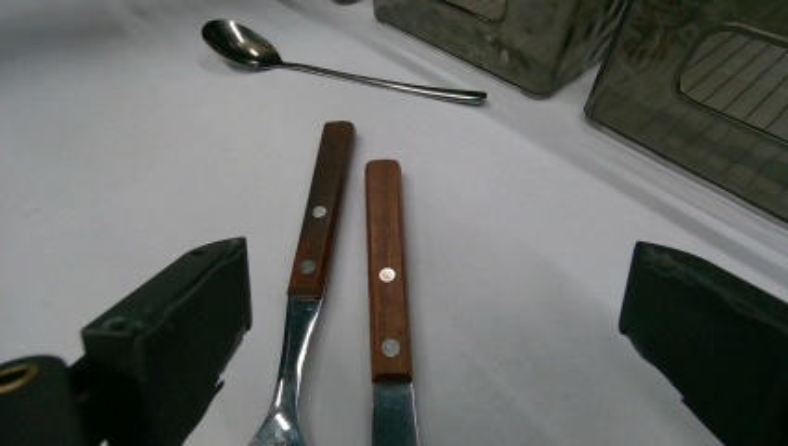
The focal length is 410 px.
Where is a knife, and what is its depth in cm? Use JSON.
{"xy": [398, 391], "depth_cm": 12.4}
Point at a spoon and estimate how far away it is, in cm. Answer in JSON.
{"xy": [233, 41], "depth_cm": 25.2}
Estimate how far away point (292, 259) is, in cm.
16.3
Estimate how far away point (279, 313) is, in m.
0.148
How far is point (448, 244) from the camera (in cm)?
16.4
